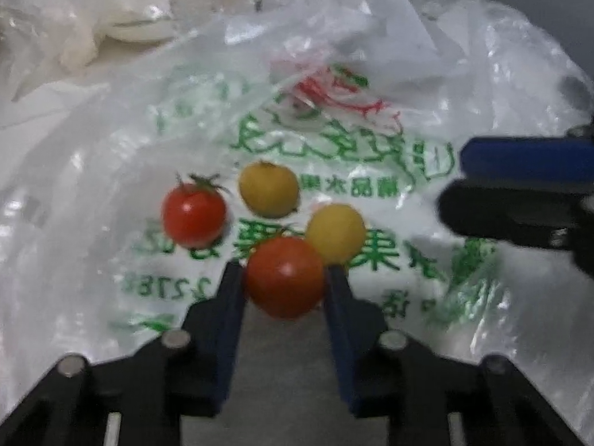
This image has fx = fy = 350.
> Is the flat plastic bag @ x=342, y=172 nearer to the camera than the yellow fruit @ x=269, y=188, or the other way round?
It's the yellow fruit.
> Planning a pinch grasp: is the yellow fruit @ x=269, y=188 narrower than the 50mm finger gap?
yes
